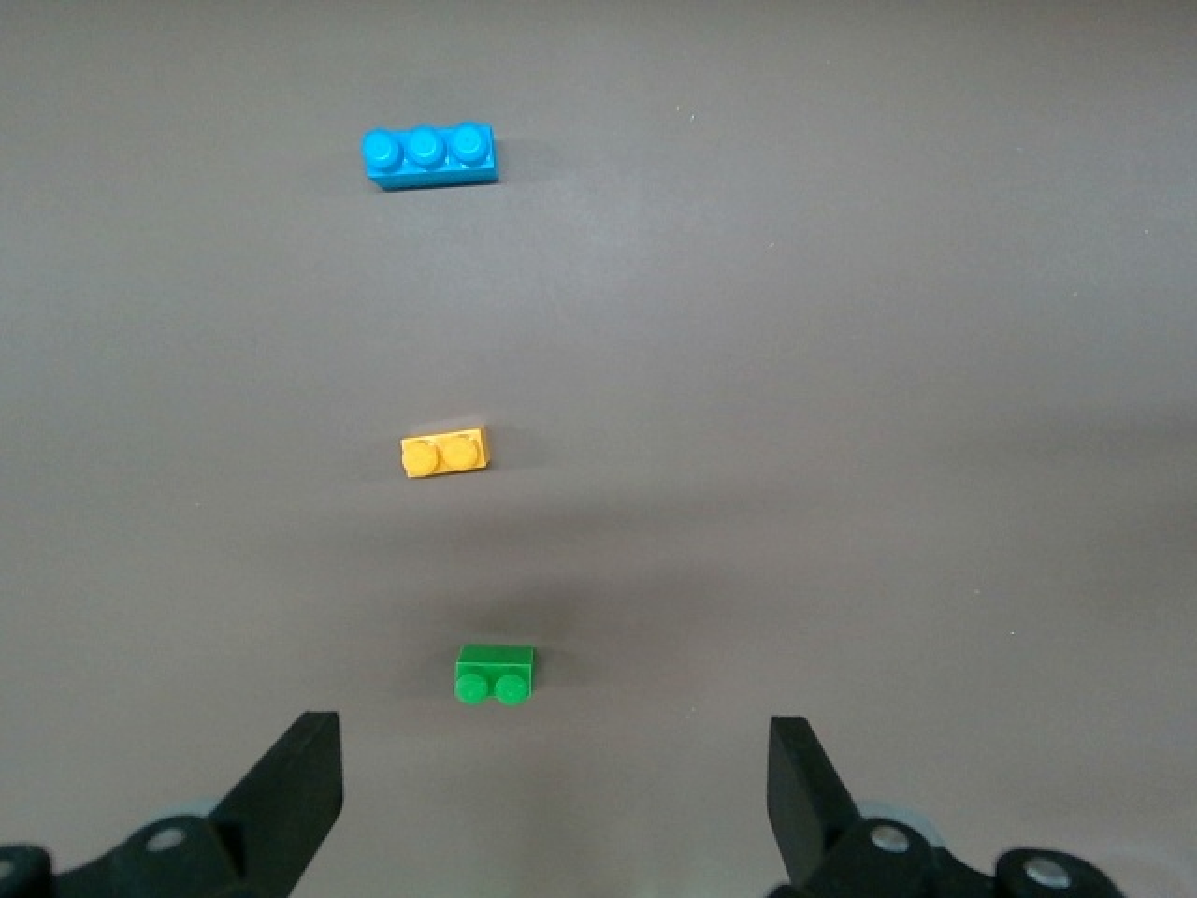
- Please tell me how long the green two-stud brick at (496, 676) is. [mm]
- 64 millimetres
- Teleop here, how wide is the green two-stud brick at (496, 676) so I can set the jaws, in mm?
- 44 millimetres
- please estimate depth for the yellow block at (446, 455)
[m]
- 0.561 metres
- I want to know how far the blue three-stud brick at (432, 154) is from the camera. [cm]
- 52.1 centimetres
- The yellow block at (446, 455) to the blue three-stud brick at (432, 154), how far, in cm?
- 22.1 centimetres
